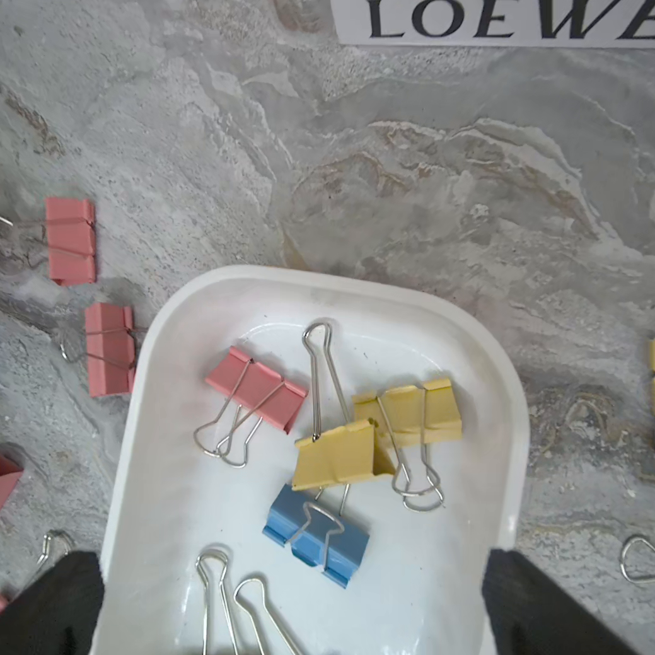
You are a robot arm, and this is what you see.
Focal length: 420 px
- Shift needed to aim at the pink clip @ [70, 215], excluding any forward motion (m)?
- 0.147m left, 0.029m up
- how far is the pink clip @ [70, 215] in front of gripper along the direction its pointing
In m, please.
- 0.211m
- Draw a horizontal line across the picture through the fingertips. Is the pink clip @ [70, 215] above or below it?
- above
